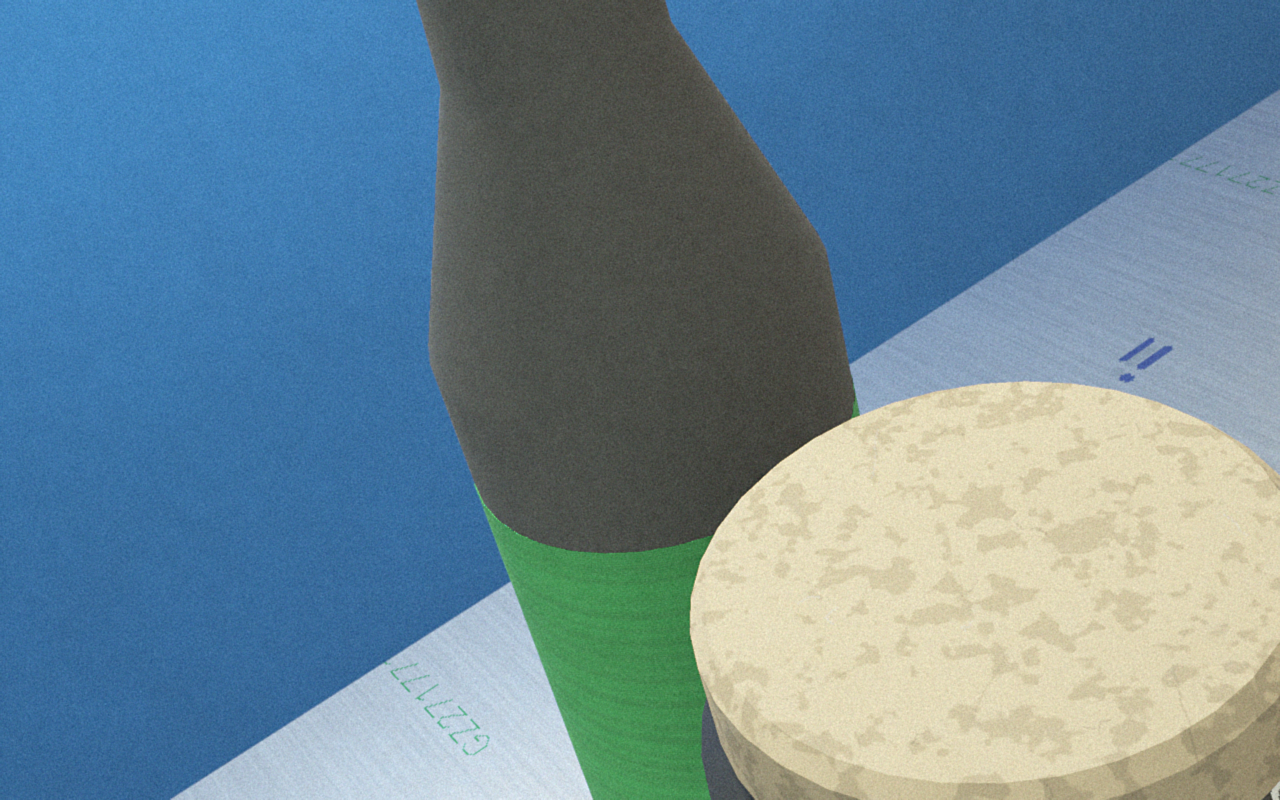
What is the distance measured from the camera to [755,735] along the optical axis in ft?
0.53

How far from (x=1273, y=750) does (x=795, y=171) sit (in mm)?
475

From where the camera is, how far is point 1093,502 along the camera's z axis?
0.17m

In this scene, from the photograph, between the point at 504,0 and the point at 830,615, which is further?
the point at 504,0

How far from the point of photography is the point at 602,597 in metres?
0.24

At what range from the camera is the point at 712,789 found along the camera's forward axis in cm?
18.0

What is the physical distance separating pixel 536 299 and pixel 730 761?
73mm

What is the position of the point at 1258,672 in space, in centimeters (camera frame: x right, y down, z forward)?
(5.5, 2.4, 15.0)

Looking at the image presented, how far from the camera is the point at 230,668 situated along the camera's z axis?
554 mm

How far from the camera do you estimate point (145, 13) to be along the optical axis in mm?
459

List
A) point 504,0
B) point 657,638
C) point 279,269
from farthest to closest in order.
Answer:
point 279,269, point 657,638, point 504,0

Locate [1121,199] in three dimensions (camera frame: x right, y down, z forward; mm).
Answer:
(141, -59, 495)

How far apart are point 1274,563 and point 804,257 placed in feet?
0.29

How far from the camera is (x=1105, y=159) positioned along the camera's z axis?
0.71 meters

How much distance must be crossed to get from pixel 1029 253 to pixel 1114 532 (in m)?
0.33

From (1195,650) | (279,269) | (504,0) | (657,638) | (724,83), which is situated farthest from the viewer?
(724,83)

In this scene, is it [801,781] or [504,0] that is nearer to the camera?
[801,781]

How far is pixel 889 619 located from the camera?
6.54 inches

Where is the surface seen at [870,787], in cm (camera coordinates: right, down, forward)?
(2.1, 3.5, 15.1)

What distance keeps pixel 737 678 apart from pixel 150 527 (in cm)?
38.8

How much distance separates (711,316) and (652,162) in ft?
0.07

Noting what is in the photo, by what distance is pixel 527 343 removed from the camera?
0.732 ft
